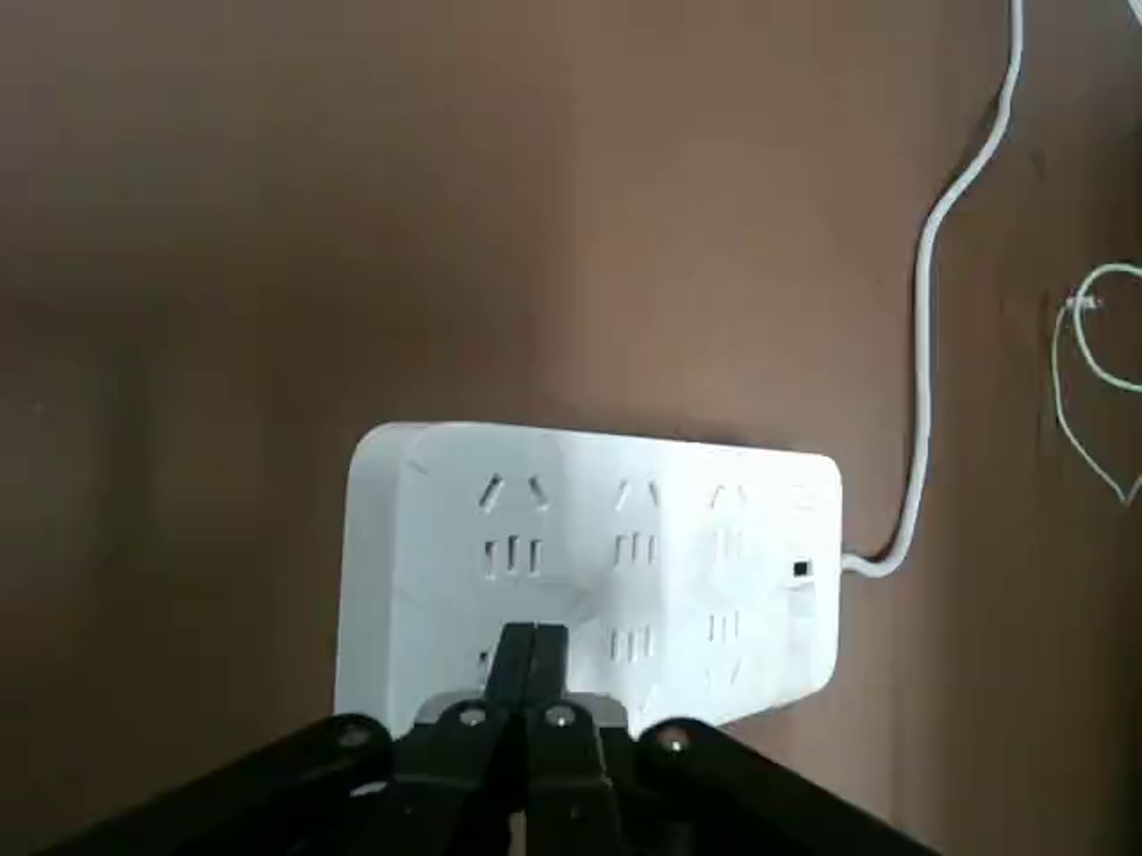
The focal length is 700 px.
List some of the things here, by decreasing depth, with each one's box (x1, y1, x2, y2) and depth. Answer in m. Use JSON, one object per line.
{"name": "thin white cable", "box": [1051, 262, 1142, 506], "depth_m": 0.604}
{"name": "white power strip", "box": [335, 423, 840, 733], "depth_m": 0.196}

